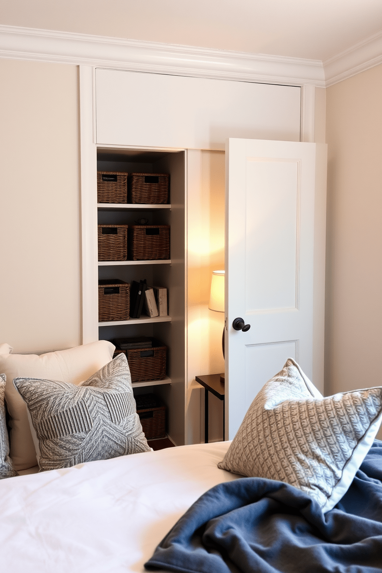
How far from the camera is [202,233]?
3.01 metres

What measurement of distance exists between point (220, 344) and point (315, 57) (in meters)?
1.83

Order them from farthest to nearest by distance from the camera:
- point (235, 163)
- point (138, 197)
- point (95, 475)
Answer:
point (138, 197)
point (235, 163)
point (95, 475)

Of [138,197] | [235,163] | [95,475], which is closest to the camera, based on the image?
[95,475]

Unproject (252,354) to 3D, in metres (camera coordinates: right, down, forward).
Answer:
(0.36, 0.40, 2.86)

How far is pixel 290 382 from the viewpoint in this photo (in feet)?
5.90

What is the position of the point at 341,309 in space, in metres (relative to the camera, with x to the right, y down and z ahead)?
(0.93, 0.14, 3.03)

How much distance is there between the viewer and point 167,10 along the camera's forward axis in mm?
2271

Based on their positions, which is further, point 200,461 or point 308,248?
point 308,248

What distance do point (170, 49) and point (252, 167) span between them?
2.60ft

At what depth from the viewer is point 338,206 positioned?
3027mm

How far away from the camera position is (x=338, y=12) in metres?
2.28

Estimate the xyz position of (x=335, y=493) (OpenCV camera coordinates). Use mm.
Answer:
(414, 595, 1414)

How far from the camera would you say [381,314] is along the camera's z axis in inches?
106

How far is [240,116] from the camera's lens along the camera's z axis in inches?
116

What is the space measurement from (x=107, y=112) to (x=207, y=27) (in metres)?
0.68

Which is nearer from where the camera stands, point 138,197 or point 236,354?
point 236,354

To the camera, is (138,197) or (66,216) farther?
(138,197)

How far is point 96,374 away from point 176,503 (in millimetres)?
808

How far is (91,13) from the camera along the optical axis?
2309 millimetres

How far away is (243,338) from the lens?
9.21ft

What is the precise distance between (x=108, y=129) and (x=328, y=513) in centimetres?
218

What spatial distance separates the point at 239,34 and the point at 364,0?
0.64m
